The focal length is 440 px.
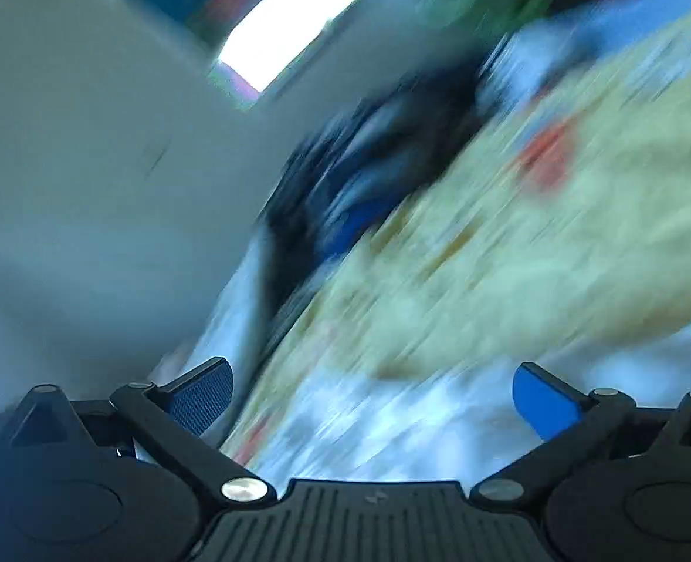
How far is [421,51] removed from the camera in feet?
6.658

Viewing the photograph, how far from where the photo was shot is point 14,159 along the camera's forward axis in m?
1.678

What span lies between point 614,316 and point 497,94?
521 millimetres

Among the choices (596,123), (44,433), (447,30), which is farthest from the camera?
(447,30)

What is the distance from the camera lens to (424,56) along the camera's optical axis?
203.7 centimetres

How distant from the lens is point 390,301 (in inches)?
19.77

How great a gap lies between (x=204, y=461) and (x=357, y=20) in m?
2.285

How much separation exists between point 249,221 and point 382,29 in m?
1.175

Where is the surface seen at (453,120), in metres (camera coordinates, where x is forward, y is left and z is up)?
(0.701, -0.183, 0.275)

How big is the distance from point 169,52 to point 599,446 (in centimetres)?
221.9

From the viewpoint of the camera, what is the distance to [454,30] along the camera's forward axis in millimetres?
2008

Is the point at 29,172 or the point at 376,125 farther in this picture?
the point at 29,172

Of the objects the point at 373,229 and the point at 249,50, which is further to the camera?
the point at 249,50

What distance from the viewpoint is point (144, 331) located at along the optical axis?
2.040 m

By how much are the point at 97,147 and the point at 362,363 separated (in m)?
1.934

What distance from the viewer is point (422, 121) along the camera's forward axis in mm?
674

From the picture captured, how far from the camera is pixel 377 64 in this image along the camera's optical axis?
2.003 metres

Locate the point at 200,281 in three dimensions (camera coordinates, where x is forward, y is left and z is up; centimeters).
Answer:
(205.5, 70.5, -0.4)

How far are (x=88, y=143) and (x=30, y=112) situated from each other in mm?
398

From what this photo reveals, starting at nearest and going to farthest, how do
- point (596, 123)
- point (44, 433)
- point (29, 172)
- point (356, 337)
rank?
point (44, 433), point (596, 123), point (356, 337), point (29, 172)

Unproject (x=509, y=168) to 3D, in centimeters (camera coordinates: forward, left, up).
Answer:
(46.7, -18.7, 12.8)

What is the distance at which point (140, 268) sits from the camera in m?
1.976

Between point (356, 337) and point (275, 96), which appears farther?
point (275, 96)
